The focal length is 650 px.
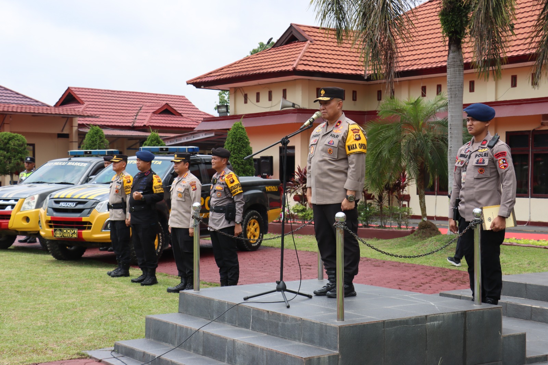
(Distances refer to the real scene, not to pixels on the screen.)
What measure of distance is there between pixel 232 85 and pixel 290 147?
429cm

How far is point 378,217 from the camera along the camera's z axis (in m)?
17.8

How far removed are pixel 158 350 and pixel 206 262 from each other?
260 inches

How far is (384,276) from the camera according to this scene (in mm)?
11078

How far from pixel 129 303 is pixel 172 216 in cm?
151

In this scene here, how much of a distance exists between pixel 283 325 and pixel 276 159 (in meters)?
20.1

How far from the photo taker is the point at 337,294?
16.7ft

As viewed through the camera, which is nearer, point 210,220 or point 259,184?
point 210,220

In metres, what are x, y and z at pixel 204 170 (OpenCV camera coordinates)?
(-1.43, -0.24, 13.27)

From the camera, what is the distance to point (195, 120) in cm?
3938

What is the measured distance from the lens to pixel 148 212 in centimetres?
998

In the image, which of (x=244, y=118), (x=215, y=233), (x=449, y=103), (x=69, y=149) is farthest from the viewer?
(x=69, y=149)

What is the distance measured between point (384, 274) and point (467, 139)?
595 centimetres

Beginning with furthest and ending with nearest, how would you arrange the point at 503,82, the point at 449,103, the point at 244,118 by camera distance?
1. the point at 244,118
2. the point at 503,82
3. the point at 449,103

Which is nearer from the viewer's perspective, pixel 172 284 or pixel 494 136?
pixel 494 136

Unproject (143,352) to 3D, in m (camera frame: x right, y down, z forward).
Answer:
(-1.23, 1.60, 6.09)

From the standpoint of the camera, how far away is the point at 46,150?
32.0 metres

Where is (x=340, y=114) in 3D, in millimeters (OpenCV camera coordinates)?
(666, -677, 6434)

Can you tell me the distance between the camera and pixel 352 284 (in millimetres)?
6508

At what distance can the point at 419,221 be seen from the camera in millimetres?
22719

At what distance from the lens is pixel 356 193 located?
20.2 feet

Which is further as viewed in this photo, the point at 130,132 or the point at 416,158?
the point at 130,132

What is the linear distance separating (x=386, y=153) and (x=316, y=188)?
31.2 feet
